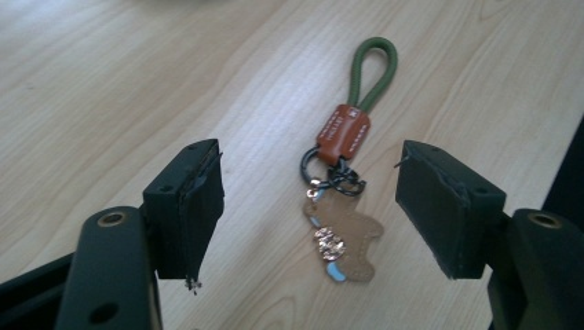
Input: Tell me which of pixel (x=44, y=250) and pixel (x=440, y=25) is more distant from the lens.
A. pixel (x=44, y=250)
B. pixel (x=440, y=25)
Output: B.
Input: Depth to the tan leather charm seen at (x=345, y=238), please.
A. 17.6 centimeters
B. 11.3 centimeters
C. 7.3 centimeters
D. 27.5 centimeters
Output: A.
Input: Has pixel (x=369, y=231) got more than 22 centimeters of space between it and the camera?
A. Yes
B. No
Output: B.
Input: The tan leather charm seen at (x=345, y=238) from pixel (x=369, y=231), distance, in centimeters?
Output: 1.6 centimeters
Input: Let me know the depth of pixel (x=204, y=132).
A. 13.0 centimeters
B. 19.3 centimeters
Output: B.
